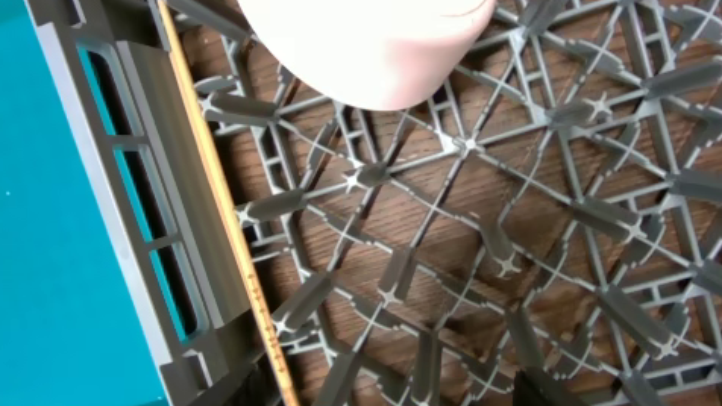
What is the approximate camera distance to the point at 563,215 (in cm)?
28.1

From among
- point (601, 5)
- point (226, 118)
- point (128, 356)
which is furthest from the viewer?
point (128, 356)

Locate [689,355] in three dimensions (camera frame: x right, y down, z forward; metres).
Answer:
(0.188, 0.087, 0.268)

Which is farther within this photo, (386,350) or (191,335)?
(386,350)

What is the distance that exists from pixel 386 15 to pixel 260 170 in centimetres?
15.9

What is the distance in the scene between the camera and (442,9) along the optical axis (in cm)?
18.9

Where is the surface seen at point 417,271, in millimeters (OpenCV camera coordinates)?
(35, 42, 299)

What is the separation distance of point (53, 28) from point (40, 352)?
0.25 m

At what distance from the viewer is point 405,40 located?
0.600 ft

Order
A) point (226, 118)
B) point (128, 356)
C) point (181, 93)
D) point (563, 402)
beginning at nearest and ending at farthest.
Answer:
point (563, 402) → point (226, 118) → point (181, 93) → point (128, 356)

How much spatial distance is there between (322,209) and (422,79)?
0.396ft

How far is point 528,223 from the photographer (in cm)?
28.6

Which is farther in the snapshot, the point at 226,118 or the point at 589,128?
the point at 589,128

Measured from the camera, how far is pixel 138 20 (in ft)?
0.96

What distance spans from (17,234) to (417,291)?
0.28 meters

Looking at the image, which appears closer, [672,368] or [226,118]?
[226,118]

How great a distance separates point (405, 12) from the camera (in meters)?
0.18

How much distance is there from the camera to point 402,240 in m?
0.30

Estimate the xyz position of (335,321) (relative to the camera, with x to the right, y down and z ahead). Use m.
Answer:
(-0.015, 0.076, 0.313)

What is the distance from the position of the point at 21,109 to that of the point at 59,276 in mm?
115

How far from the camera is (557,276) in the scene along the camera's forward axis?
0.939 ft

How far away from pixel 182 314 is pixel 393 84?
174 mm

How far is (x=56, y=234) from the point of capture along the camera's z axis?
1.129 ft
